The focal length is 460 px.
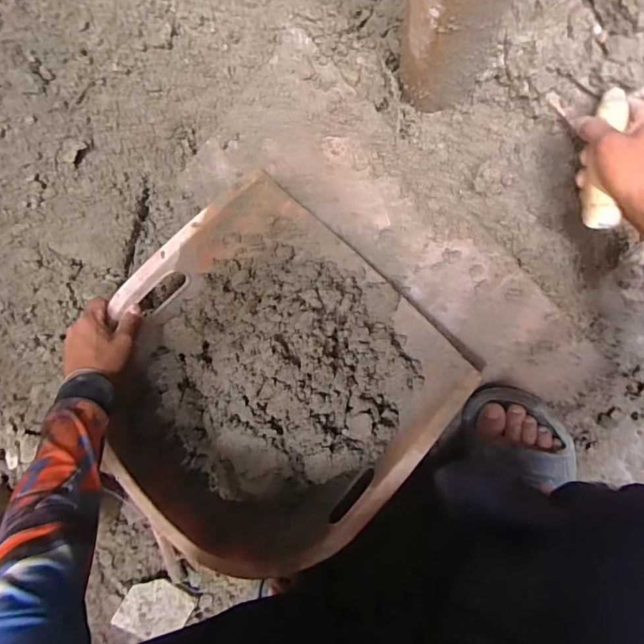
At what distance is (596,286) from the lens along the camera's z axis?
517 mm

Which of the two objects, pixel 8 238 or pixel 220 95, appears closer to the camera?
pixel 220 95

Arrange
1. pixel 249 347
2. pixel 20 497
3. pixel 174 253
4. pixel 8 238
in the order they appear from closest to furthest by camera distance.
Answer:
pixel 20 497
pixel 249 347
pixel 174 253
pixel 8 238

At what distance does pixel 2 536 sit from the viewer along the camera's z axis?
1.232 feet

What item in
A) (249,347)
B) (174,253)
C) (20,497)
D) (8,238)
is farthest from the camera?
(8,238)

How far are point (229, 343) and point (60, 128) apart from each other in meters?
0.407

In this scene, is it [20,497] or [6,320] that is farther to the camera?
[6,320]

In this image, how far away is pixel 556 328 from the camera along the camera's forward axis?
20.55 inches

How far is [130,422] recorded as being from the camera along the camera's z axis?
604 millimetres

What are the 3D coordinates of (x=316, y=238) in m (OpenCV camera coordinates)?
(-0.007, -0.106, 0.580)

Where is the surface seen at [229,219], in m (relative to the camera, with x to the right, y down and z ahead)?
(-0.120, -0.132, 0.589)

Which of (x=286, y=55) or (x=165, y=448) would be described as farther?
(x=165, y=448)

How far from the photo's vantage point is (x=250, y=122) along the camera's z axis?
571 millimetres

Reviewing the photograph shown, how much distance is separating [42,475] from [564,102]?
64.7 cm

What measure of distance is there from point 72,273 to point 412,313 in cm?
53.0

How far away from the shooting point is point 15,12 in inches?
25.24

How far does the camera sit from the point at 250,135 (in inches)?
22.69

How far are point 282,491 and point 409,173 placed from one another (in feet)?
1.395

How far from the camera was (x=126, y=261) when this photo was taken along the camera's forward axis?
27.82 inches

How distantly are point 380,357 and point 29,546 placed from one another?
38.3 cm

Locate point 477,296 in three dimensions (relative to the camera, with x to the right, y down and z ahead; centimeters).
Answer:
(18.7, -3.0, 54.6)

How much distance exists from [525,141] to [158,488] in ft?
2.017

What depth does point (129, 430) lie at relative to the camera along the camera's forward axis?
60.1 cm
